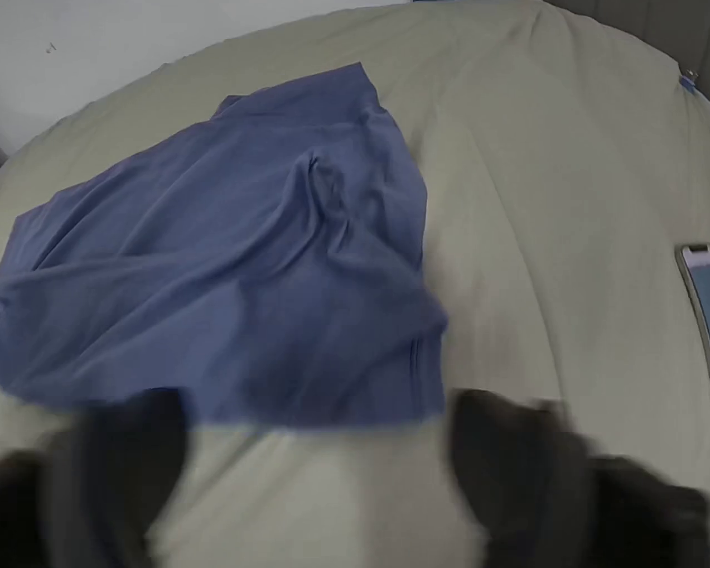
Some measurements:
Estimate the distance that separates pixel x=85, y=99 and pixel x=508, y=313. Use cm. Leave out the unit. 128.8
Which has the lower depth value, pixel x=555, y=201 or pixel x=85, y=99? pixel x=555, y=201
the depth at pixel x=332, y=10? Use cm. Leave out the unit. 71.7
